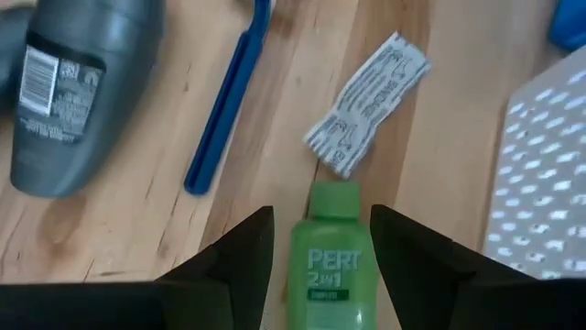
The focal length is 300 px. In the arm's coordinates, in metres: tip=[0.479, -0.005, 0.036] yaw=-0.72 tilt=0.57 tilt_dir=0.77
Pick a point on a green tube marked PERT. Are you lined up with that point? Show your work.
Green tube marked PERT: at (327, 266)
Where the gripper would land: (320, 217)
Gap right in the picture ≈ 0.003 m
Gap up in the picture ≈ -0.020 m
Picture right, in the arm's axes = (cos(yaw), sin(yaw)) = (cos(-0.72), sin(-0.72)) = (0.752, -0.659)
Picture up, in the arm's axes = (-sin(yaw), cos(yaw)) = (0.659, 0.752)
Move = gap right * picture right + gap up * picture up = 0.003 * (0.752, -0.659) + (-0.020) * (0.659, 0.752) = (-0.011, -0.017) m
New position = tip + move = (0.479, -0.005) + (-0.011, -0.017) = (0.468, -0.022) m
Length of the move = sqrt((-0.011)^2 + (-0.017)^2) = 0.02025 m
Lined up (within 0.02 m)? 0.02025 >= 0.02, so no
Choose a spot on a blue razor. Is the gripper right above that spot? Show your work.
Blue razor: at (224, 109)
Where the gripper would land: (320, 217)
Gap right in the picture ≈ -0.045 m
Gap up in the picture ≈ 0.051 m
Picture right, in the arm's axes = (cos(yaw), sin(yaw)) = (cos(-0.72), sin(-0.72)) = (0.752, -0.659)
Picture up, in the arm's axes = (-sin(yaw), cos(yaw)) = (0.659, 0.752)
Move = gap right * picture right + gap up * picture up = -0.045 * (0.752, -0.659) + 0.051 * (0.659, 0.752) = (0.000, 0.068) m
New position = tip + move = (0.479, -0.005) + (0.000, 0.068) = (0.479, 0.063) m
Length of the move = sqrt(0.000^2 + 0.068^2) = 0.068 m
Lined up (within 0.02 m)? 0.068 >= 0.02, so no
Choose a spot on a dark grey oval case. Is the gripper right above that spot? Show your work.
Dark grey oval case: at (74, 92)
Where the gripper would land: (320, 217)
Gap right in the picture ≈ -0.100 m
Gap up in the picture ≈ 0.048 m
Picture right, in the arm's axes = (cos(yaw), sin(yaw)) = (cos(-0.72), sin(-0.72)) = (0.752, -0.659)
Picture up, in the arm's axes = (-sin(yaw), cos(yaw)) = (0.659, 0.752)
Move = gap right * picture right + gap up * picture up = -0.100 * (0.752, -0.659) + 0.048 * (0.659, 0.752) = (-0.044, 0.102) m
New position = tip + move = (0.479, -0.005) + (-0.044, 0.102) = (0.435, 0.097) m
Length of the move = sqrt((-0.044)^2 + 0.102^2) = 0.111 m
Lined up (within 0.02 m)? 0.111 >= 0.02, so no
